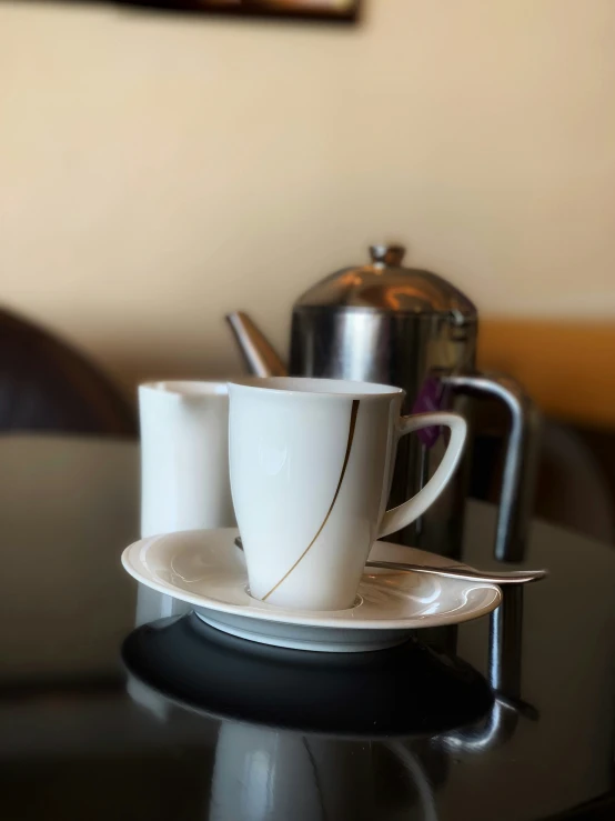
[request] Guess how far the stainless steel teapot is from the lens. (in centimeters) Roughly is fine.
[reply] Approximately 67 cm.
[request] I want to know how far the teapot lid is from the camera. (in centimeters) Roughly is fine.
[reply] Maybe 69 cm.
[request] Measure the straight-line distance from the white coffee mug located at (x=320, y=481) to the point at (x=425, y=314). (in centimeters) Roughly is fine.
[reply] Best guess: 19 cm.
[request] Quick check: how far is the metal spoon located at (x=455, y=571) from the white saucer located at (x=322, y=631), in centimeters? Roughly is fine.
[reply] About 8 cm, straight-line.
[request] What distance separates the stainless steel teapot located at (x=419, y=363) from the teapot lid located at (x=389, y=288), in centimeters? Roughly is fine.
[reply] About 4 cm.
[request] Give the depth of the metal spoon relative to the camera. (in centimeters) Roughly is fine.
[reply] Looks like 56 cm.
